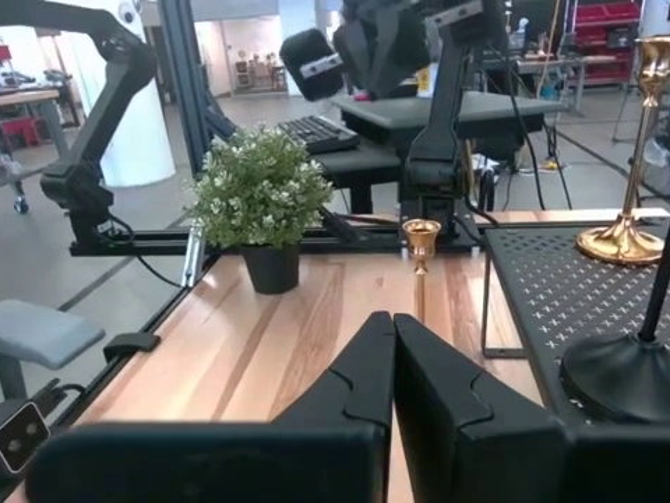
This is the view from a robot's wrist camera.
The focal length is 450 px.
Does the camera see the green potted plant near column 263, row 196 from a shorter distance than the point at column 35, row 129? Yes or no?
Yes
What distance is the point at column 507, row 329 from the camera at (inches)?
20.3
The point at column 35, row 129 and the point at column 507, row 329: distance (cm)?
457.3
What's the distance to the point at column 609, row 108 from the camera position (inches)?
194.8
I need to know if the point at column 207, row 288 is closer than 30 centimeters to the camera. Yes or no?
No
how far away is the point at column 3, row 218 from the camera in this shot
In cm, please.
380.9
